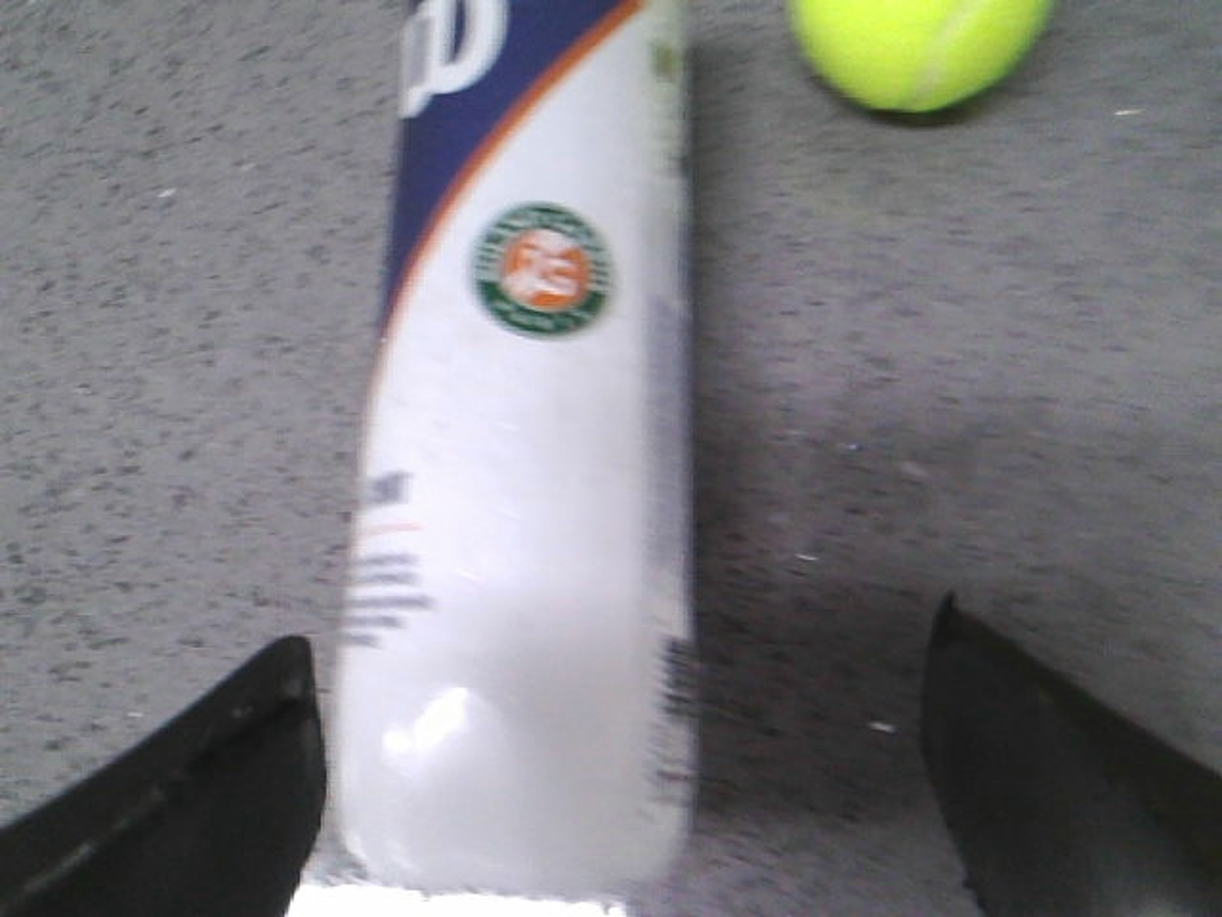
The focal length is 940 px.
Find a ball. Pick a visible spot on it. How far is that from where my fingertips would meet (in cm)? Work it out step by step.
Where the fingertips would meet: at (628, 694), depth ≈ 11.7 cm
Ball: at (898, 56), depth ≈ 24.5 cm
Ahead = object depth − fingertip depth = 24.5 − 11.7 = 12.8 cm
Right of the fingertips ≈ 7.3 cm
Down from the fingertips ≈ -13.0 cm
Distance = √(ahead² + right² + down²) = √(12.8² + 7.3² + (-13.0)²) = 19.7 cm
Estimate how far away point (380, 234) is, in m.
0.282
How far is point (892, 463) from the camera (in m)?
0.254
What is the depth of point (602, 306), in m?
0.195
